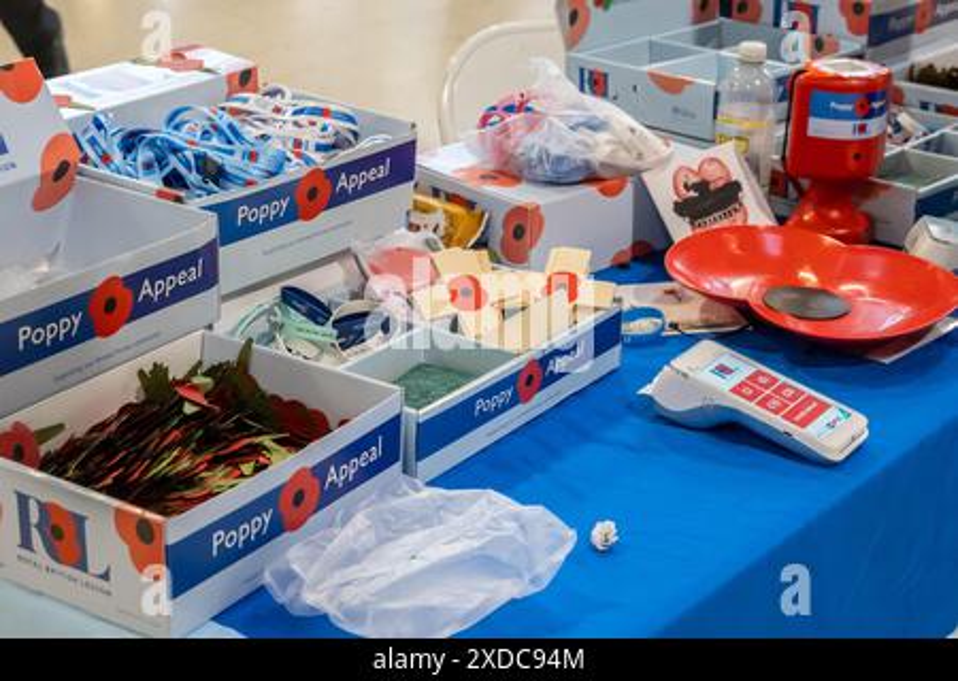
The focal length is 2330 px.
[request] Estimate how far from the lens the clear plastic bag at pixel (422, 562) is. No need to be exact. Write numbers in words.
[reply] one hundred eighty-nine centimetres
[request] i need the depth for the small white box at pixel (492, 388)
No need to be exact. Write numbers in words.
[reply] two hundred ten centimetres
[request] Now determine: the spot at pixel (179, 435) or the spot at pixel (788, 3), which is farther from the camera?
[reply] the spot at pixel (788, 3)
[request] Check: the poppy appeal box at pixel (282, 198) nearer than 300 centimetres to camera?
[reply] yes
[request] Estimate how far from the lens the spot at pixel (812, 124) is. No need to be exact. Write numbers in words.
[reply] two hundred fifty-three centimetres
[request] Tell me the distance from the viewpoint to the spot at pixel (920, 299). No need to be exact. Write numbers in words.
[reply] two hundred thirty-seven centimetres
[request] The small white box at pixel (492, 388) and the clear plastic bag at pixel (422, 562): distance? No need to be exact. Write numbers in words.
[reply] twenty-five centimetres
